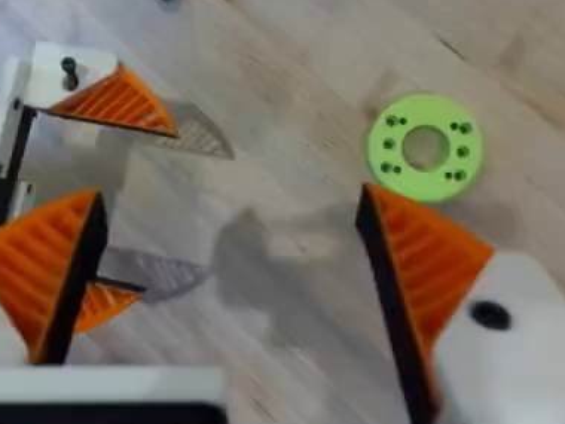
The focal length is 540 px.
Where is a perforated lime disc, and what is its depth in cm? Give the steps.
Location: (424, 148)
Opposite edges: (375, 121), (477, 173)
Size in pixels = √((477 − 375)² + (173 − 121)²) = 114 px
Real size ≈ 9.0 cm
Depth = focal length × real size / size in pixels = 540 × 9.0 / 114 = 42.6 cm
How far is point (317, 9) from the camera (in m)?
0.482
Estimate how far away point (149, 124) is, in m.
0.340
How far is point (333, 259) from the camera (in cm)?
46.8
